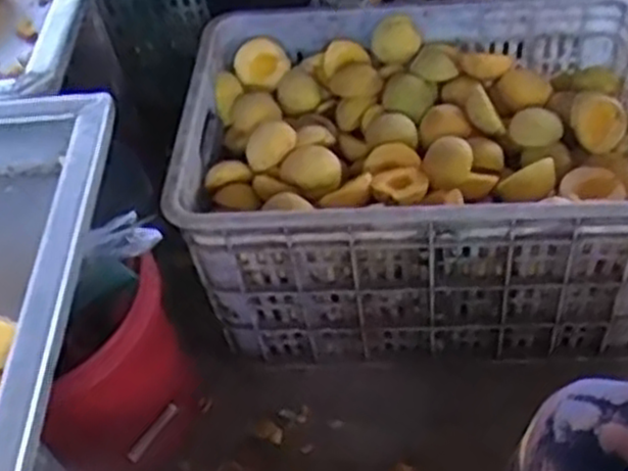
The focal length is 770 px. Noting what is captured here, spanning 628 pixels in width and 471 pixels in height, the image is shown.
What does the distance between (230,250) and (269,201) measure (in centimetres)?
6.8

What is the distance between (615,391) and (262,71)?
70.3cm

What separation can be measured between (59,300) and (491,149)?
537mm

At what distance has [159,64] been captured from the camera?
118.7cm

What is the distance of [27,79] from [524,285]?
1.723ft

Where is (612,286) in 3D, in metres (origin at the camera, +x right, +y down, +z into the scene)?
(0.324, 0.055, 0.815)

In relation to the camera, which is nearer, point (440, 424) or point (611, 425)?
point (611, 425)

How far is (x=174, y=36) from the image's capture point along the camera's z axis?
1.171m

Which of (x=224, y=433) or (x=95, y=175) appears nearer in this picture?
(x=95, y=175)

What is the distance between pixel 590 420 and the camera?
1.258ft

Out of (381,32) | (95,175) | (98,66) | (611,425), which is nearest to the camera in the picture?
(611,425)

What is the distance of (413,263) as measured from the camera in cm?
80.6

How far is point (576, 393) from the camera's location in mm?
404

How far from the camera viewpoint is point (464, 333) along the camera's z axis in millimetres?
905

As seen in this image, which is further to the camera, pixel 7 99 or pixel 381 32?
pixel 381 32

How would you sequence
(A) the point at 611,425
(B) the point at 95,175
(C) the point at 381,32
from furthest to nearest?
(C) the point at 381,32, (B) the point at 95,175, (A) the point at 611,425

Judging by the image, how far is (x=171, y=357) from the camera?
33.20 inches

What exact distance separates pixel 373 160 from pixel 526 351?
0.299 meters

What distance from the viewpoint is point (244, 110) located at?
0.929 metres

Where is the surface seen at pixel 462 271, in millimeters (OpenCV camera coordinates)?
(159, 39, 821)

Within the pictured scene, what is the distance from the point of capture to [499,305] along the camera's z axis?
2.823ft

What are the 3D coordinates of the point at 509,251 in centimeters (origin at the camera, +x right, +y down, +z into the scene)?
(20.1, 1.7, 78.4)
